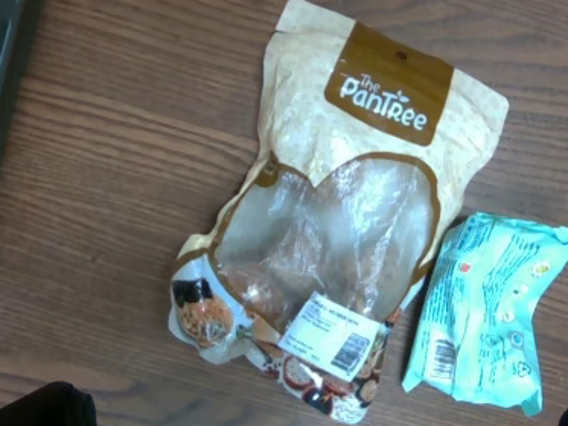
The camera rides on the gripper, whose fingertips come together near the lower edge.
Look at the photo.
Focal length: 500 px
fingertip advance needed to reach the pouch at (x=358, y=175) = 7.7 inches
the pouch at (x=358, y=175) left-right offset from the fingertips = 0.8 inches to the right
